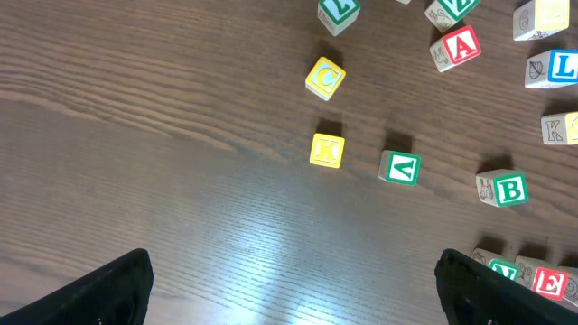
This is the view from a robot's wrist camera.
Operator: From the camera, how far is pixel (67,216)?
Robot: About 34.0 cm.
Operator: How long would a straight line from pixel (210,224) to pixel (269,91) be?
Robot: About 16.2 cm.
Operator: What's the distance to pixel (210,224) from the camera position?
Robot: About 33.1 cm.
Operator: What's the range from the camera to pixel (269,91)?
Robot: About 31.7 cm.
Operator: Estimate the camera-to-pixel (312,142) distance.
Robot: About 28.9 cm.
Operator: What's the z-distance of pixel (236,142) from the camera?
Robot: About 32.3 cm.
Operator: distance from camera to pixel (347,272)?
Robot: About 32.7 cm.
